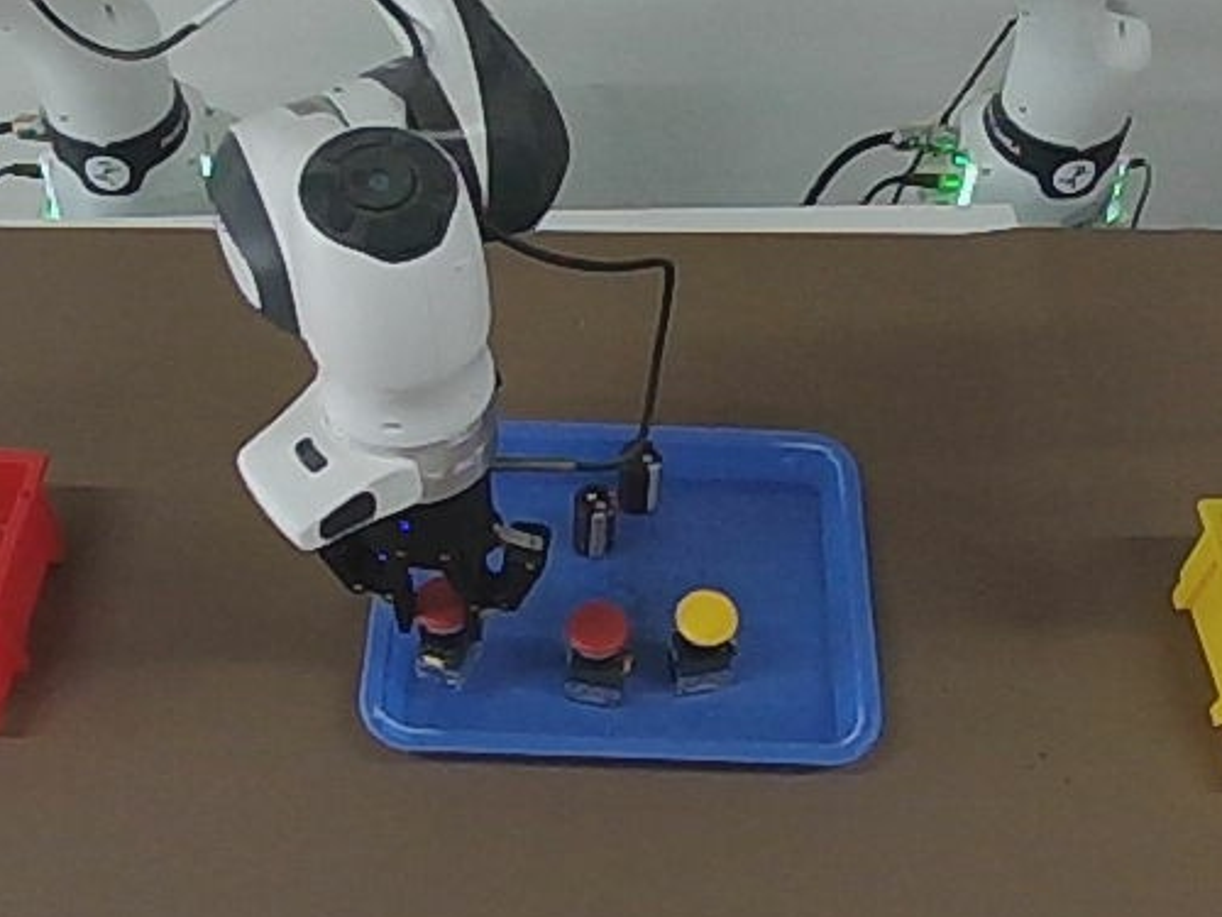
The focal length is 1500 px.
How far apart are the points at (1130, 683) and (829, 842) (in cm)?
23.9
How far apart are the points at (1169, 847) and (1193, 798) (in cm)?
3.8
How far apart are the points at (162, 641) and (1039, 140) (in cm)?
83.8
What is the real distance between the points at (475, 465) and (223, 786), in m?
0.322
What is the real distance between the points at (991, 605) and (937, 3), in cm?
104.9
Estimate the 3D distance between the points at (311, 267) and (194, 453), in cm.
48.7
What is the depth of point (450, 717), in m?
0.972
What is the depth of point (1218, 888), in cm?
91.8
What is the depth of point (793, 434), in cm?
108.6
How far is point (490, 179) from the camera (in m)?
0.739
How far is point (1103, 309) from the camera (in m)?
1.203
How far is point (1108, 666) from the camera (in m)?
1.012
